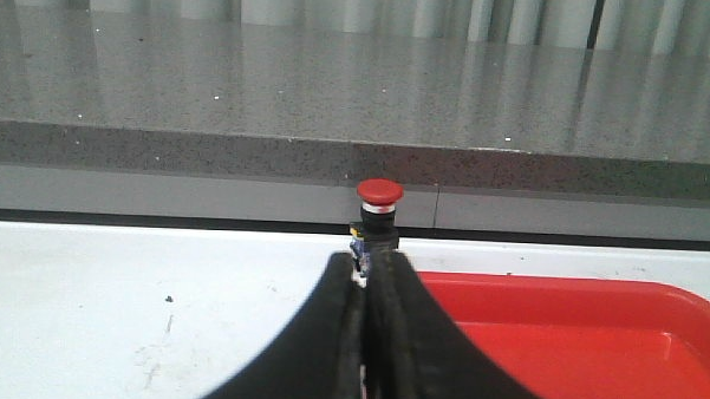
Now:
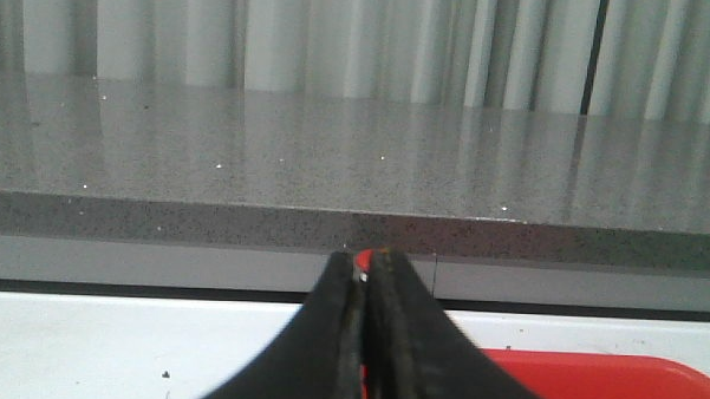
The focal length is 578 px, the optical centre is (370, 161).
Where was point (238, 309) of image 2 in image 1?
[239, 239]
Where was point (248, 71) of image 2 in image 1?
[245, 5]
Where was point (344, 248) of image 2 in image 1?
[345, 180]
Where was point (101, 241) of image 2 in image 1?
[99, 171]
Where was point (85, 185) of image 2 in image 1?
[80, 115]
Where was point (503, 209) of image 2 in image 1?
[507, 140]
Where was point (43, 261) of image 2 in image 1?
[41, 191]
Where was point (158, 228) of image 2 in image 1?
[157, 158]
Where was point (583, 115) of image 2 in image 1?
[589, 49]
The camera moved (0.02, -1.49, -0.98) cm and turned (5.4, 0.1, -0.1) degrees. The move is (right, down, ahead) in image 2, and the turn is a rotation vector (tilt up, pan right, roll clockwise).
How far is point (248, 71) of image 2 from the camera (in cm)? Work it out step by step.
Match in image 1: (245, 5)
Lens distortion: small
With the camera's turn undone = (245, 5) rotated by (-5.4, -0.1, 0.1) degrees = (247, 62)
Disparity in y = 62 - 71 = -9 px, too small to triangulate
Depth: about 112.0 cm
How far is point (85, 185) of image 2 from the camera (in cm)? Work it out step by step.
Match in image 1: (80, 115)
Lens distortion: small
With the camera's turn undone = (80, 115) rotated by (-5.4, -0.1, 0.1) degrees = (80, 169)
Disparity in y = 169 - 185 = -16 px
Pixels from centre = 169 - 161 = 8 px
Depth = (focal length * move down - pixels from centre * move ahead) / disparity = (578 * (-1.49) - 8 * (-0.98)) / (-16) = (-861.22 - (-7.84)) / (-16) = -853.38 / (-16) = 53.3 cm
